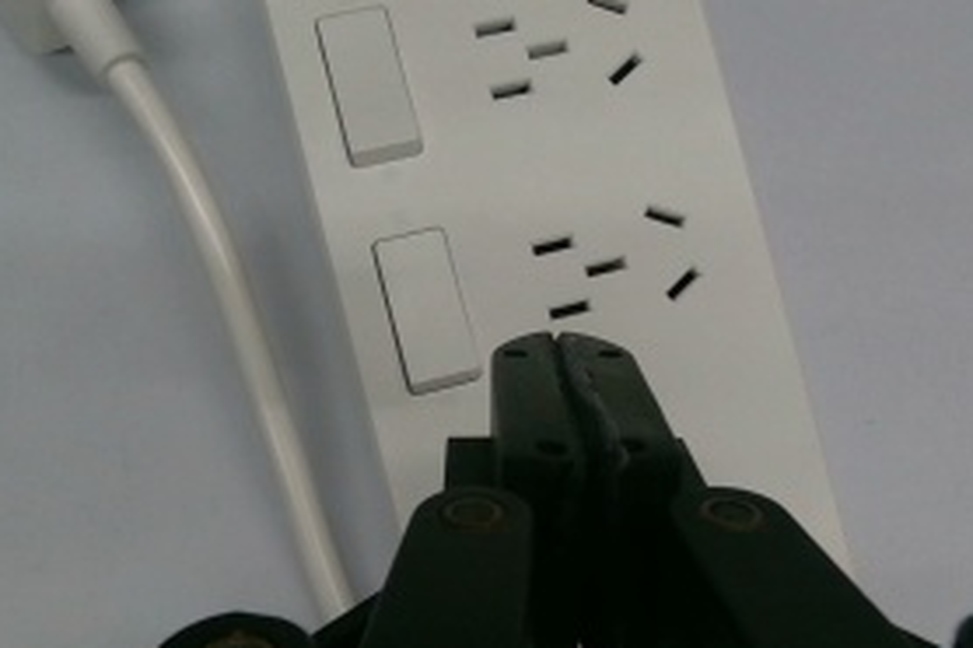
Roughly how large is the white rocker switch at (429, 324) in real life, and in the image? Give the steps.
Physical size: about 2.9 cm
Edges: (403, 236), (449, 387)
Apparent size = sqrt((449 - 403)^2 + (387 - 236)^2) = 158 px
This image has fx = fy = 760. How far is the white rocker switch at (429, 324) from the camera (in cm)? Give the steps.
Depth = focal length * physical size / apparent size = 760 * 2.9 / 158 = 13.9 cm
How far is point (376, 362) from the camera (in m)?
0.141
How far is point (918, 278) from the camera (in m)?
0.179
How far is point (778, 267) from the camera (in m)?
0.175
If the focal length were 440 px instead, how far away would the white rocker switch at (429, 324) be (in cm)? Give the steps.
Depth = focal length * physical size / apparent size = 440 * 2.9 / 158 = 8.1 cm
